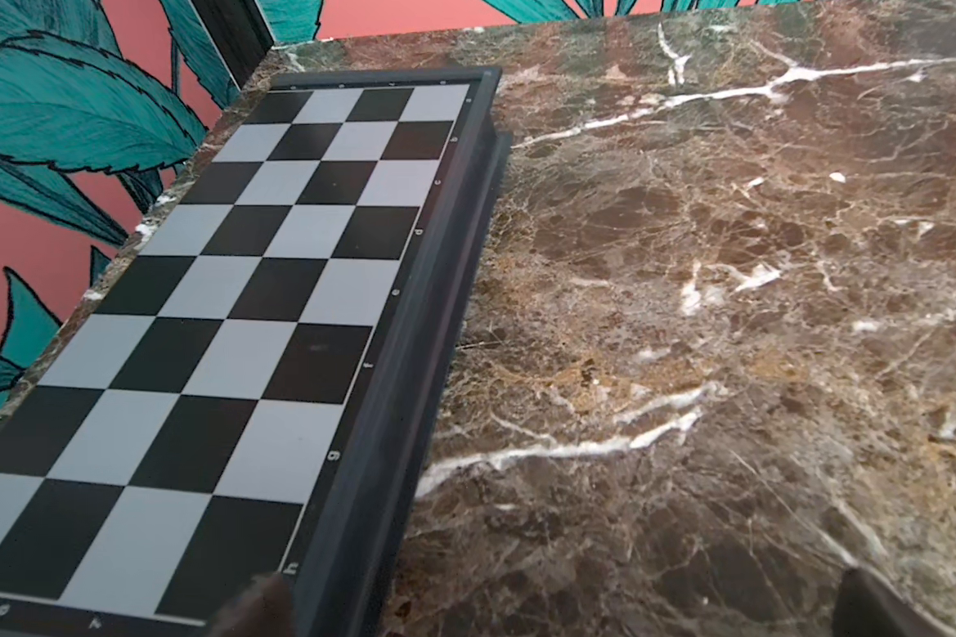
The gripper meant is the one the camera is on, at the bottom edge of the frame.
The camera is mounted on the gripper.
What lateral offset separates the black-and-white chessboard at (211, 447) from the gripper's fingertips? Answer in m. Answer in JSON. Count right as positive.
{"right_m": -0.099}
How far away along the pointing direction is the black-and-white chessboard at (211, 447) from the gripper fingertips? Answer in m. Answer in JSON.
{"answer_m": 0.063}
